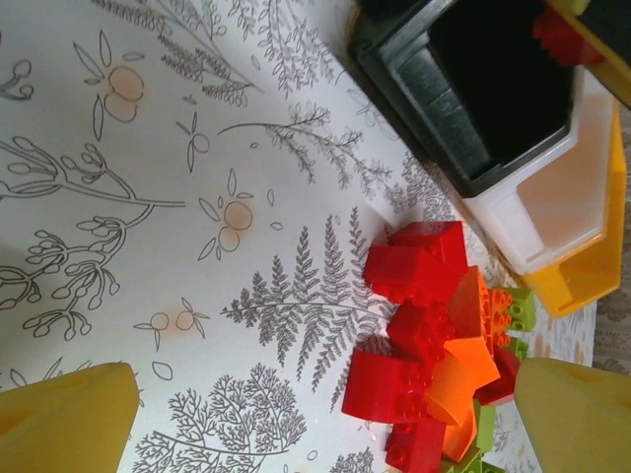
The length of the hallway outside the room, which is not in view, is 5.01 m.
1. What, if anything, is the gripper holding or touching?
Nothing visible between its fingers.
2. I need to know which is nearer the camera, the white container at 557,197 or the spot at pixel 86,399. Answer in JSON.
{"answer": "spot at pixel 86,399"}
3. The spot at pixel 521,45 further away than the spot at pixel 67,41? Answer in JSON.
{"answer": true}
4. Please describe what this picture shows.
Yellow gripper fingers are seen above a white surface printed with botanical drawings, with a pile of red, orange and green toy blocks beside a row of black, white and yellow containers.
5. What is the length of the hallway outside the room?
The hallway outside the room is 5.01 m long.
